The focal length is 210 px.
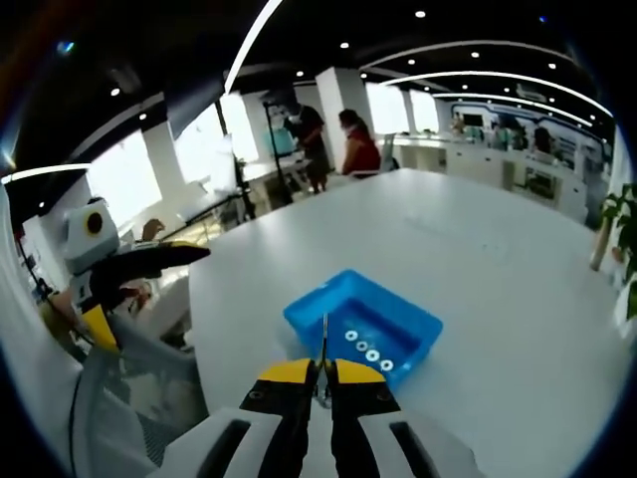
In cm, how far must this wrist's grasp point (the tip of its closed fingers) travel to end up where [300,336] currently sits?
16.1

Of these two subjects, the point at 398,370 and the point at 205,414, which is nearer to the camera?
the point at 398,370

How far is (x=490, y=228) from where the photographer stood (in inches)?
16.78

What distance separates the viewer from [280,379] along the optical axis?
0.254 ft

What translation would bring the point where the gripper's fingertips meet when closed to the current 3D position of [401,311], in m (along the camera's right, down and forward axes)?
(0.100, 0.008, 0.125)

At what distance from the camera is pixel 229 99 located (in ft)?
10.119

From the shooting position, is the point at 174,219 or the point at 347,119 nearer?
the point at 347,119

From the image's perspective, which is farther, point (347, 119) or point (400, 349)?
point (347, 119)

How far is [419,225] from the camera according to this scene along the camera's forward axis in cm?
50.3

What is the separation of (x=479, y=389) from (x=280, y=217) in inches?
28.91

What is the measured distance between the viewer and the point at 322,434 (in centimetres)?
16.8

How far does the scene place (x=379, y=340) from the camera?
25.9 centimetres

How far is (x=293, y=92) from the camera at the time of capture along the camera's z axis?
1.404 meters

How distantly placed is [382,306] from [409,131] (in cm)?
616.5

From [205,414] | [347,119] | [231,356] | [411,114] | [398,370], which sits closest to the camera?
[398,370]

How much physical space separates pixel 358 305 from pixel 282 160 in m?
2.334

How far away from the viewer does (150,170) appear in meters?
3.030

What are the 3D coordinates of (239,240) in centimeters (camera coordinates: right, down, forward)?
(-26.1, -5.1, 64.2)

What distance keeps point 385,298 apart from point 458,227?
0.356 m

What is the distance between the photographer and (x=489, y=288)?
0.279 metres

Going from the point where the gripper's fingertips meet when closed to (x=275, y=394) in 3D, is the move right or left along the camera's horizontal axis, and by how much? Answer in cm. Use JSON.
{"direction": "left", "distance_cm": 2.1}

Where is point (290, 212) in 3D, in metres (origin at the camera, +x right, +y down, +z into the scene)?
(-0.112, -0.161, 0.759)

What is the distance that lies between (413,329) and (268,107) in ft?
6.782

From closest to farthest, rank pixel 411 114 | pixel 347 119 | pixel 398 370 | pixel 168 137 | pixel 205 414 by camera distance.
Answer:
pixel 398 370, pixel 205 414, pixel 347 119, pixel 168 137, pixel 411 114

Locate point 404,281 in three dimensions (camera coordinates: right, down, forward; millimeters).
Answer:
(147, 44, 349)

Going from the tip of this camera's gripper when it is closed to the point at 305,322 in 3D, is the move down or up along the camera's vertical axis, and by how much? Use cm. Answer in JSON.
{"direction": "down", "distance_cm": 3.3}

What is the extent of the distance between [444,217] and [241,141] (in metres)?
4.312
